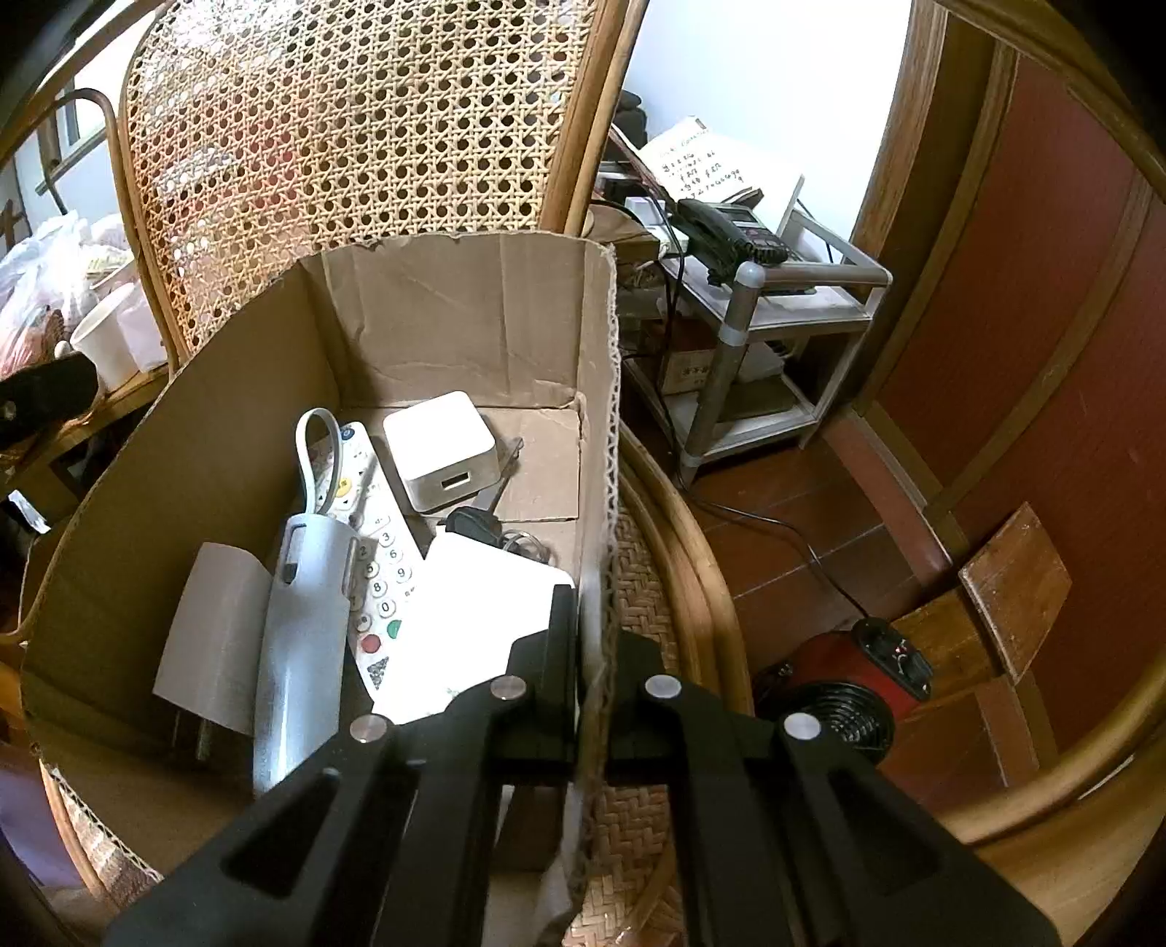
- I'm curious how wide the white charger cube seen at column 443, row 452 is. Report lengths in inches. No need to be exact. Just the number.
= 2
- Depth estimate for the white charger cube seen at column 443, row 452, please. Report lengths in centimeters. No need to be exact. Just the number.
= 19
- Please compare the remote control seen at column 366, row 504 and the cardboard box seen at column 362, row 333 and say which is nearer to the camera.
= remote control
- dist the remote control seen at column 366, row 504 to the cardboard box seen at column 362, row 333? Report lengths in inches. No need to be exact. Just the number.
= 4
